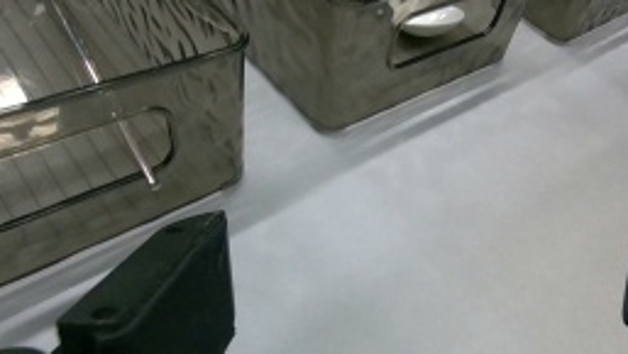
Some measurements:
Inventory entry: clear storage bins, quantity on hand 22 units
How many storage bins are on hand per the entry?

22 units

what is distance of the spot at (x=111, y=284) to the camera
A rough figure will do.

approximately 8 cm

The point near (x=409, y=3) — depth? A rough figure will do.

approximately 24 cm

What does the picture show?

Smoky translucent plastic bins with cut-out handles stand on a white surface, with a black gripper finger in the foreground.

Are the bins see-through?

Yes, they are.

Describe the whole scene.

Three smoky grey-brown translucent bins are lined up along a white surface, some only partly in view. The left one has a thin clear rod across its side, and a white rounded object shows through the handle opening of the middle one. Black gripper parts appear at the lower left and the right edge.

